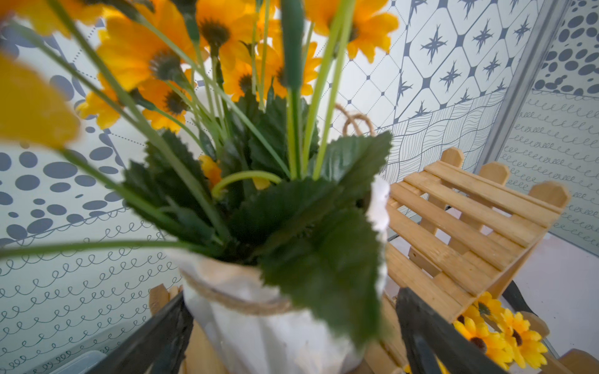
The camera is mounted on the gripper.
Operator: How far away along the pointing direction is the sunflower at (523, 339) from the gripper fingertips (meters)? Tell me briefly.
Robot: Around 0.036 meters to go.
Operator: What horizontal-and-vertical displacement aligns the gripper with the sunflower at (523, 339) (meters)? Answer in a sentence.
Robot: Correction is 0.187 meters right and 0.098 meters down.
